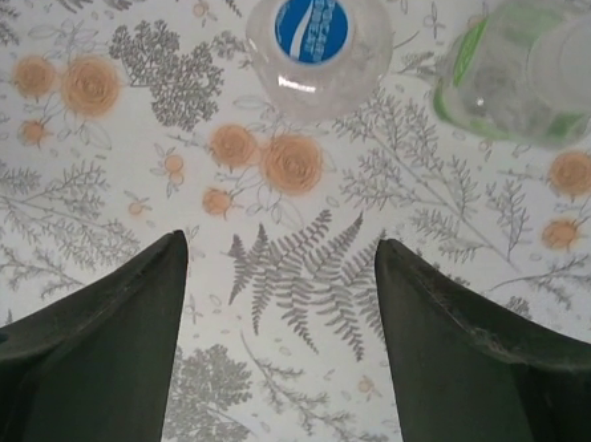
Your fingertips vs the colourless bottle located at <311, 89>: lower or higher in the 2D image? Lower.
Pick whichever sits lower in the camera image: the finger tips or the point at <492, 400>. The point at <492, 400>.
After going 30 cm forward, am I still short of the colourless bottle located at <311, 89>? No.
